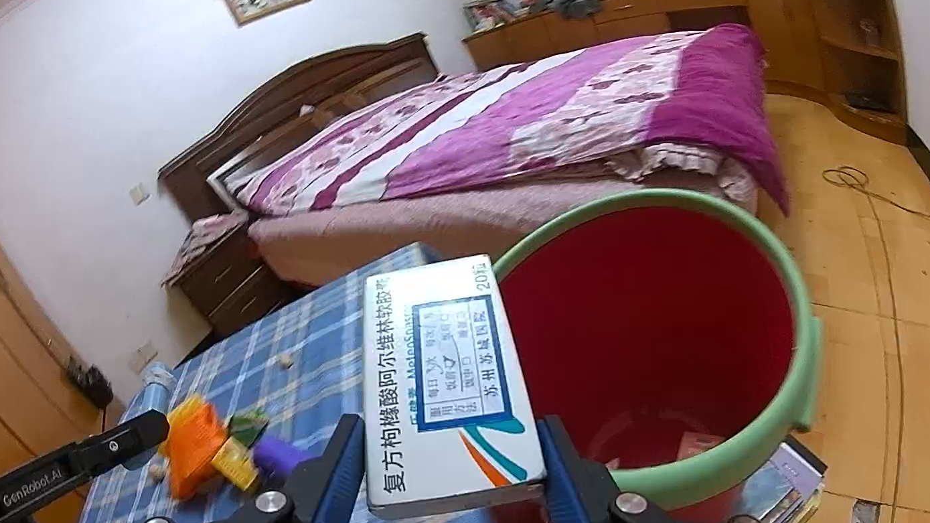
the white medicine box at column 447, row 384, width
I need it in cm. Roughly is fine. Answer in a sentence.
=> The white medicine box at column 447, row 384 has a width of 5 centimeters.
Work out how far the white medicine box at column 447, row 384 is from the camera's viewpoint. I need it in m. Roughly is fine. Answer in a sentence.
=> The white medicine box at column 447, row 384 appears at a camera distance of 0.12 meters.
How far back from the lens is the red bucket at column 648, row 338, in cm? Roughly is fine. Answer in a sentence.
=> The range from the camera to the red bucket at column 648, row 338 is 37 centimeters.
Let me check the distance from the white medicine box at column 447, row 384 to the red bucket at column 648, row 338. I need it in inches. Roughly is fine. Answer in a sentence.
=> distance from the white medicine box at column 447, row 384 to the red bucket at column 648, row 338 is roughly 12 inches
